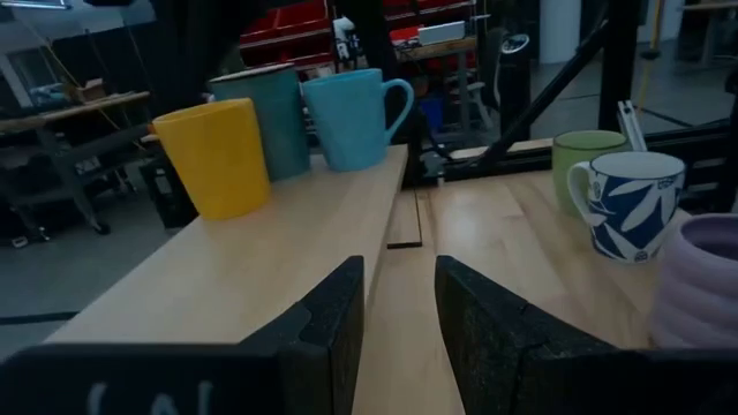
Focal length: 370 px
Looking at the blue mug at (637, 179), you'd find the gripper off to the left in this shot.
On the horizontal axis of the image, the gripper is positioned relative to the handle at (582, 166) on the left.
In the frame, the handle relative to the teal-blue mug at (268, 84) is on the right.
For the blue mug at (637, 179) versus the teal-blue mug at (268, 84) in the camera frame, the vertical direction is down.
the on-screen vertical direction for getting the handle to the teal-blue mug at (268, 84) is up
